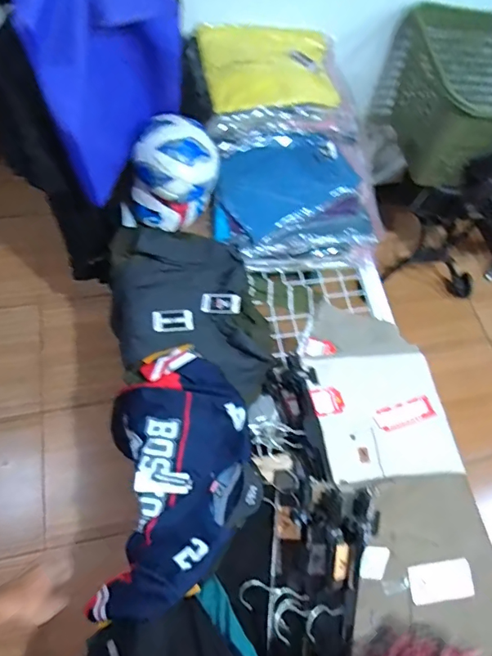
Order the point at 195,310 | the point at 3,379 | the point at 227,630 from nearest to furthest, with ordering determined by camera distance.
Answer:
the point at 227,630 < the point at 195,310 < the point at 3,379

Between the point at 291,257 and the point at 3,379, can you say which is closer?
the point at 291,257

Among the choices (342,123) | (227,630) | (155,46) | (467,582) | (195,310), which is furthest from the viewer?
(342,123)

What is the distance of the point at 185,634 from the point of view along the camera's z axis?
2.323 feet

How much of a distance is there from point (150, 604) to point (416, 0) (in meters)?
1.581

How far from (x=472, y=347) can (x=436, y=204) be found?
0.556m

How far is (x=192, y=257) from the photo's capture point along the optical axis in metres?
1.178

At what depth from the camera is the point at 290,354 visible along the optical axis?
1.135m

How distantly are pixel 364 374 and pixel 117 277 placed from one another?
24.07 inches

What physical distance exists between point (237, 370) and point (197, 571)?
411 millimetres

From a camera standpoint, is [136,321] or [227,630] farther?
[136,321]

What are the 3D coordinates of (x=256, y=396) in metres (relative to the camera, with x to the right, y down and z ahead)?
(0.023, 0.153, 1.051)

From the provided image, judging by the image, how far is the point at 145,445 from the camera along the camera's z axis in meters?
0.962

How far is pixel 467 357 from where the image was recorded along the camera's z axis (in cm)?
167.8

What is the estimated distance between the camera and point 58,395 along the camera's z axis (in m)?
1.506

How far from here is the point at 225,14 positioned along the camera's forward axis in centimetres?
121.5

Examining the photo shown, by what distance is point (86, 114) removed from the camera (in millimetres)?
965

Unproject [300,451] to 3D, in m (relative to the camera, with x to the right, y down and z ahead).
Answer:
(0.108, 0.244, 0.928)

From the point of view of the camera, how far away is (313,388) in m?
0.967

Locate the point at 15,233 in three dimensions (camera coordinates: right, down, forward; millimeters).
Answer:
(-873, -357, 1770)

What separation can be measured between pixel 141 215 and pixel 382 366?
706 millimetres

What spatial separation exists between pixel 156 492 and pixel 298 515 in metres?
0.291
